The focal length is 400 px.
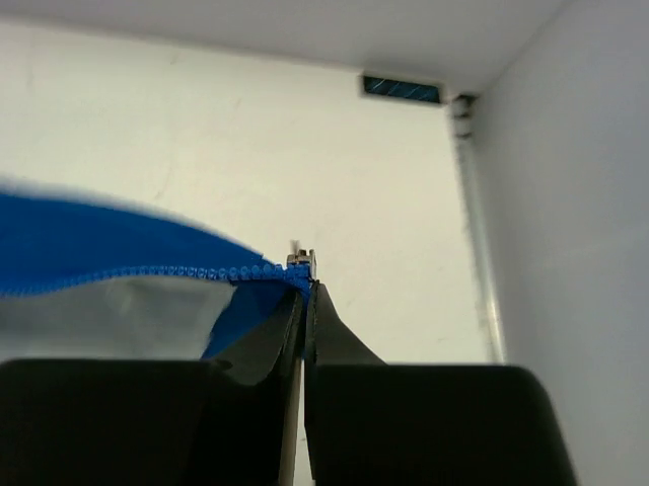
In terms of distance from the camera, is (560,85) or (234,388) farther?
(560,85)

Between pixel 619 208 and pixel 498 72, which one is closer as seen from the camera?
pixel 619 208

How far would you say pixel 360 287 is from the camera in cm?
39.8

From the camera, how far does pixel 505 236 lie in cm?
46.8

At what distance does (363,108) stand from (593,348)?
0.343m

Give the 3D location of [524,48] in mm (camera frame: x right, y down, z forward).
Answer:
(228, -230, 449)

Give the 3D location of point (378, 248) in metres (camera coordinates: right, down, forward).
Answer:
(0.056, -0.001, 0.417)

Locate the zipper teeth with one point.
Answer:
(152, 271)

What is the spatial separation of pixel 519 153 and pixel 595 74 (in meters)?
0.107

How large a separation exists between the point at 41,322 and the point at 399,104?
43.1cm

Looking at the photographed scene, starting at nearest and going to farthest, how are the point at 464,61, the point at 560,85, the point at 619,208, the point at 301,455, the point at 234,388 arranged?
the point at 234,388 < the point at 301,455 < the point at 619,208 < the point at 560,85 < the point at 464,61

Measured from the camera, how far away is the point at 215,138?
40.9 centimetres

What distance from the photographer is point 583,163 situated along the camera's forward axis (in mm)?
370

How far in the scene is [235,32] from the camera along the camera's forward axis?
0.416m

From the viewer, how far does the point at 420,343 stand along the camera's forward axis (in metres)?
0.396

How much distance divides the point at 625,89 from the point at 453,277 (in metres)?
0.224

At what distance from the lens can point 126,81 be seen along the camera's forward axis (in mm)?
403

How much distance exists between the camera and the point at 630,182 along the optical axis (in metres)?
0.327
